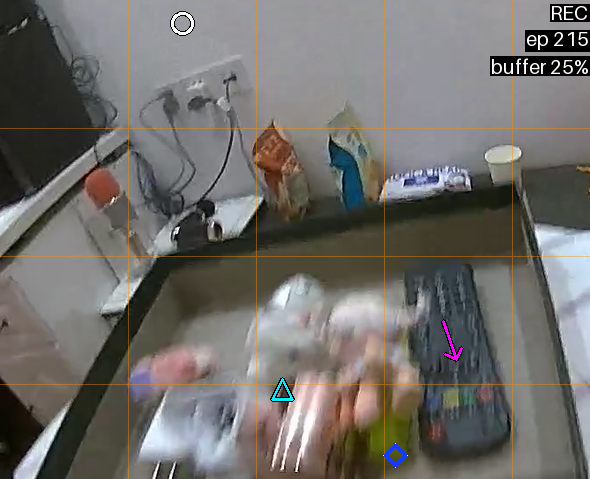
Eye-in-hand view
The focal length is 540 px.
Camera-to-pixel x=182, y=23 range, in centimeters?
117.6 centimeters
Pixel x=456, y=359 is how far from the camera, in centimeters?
27.4 centimeters
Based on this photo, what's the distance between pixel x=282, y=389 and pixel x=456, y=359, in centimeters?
9.3 centimeters
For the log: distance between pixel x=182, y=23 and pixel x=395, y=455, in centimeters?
115.7 centimeters
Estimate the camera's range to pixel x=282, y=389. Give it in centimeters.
26.8 centimeters
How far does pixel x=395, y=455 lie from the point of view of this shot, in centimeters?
24.4 centimeters
